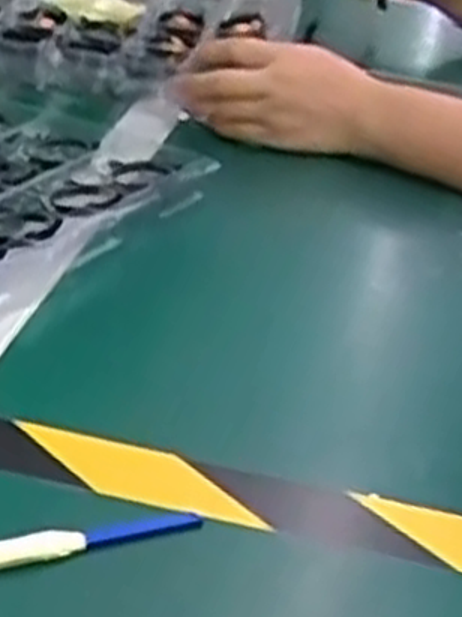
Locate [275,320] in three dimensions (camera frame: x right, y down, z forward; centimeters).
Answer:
(3.1, 0.9, 78.8)

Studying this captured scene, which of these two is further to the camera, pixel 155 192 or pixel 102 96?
pixel 102 96

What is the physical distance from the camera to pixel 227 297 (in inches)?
30.85

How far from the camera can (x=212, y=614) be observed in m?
0.420

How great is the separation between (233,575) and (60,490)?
9.2 centimetres

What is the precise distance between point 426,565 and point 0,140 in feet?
1.586

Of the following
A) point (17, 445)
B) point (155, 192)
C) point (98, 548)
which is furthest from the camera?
point (155, 192)

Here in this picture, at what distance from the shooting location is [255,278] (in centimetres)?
77.9

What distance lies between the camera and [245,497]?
487mm

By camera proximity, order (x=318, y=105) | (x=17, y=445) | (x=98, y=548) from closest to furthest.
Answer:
(x=98, y=548), (x=17, y=445), (x=318, y=105)

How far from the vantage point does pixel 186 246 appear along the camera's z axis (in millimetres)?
764

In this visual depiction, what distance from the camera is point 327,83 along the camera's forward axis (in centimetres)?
85.8

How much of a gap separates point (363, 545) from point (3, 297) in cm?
25.5

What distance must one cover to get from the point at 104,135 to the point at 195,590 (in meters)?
0.440

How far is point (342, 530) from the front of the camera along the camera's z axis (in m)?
0.469

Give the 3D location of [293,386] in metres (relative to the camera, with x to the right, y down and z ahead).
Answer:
(0.045, 0.057, 0.795)

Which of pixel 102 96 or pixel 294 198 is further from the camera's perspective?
pixel 102 96

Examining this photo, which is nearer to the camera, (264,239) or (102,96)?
(264,239)

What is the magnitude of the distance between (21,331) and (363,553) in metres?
0.252

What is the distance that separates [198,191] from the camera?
74.1 centimetres

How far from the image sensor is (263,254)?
2.547ft

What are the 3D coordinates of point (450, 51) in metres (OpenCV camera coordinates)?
(0.231, -0.267, 1.222)

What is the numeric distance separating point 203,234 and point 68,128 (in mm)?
140
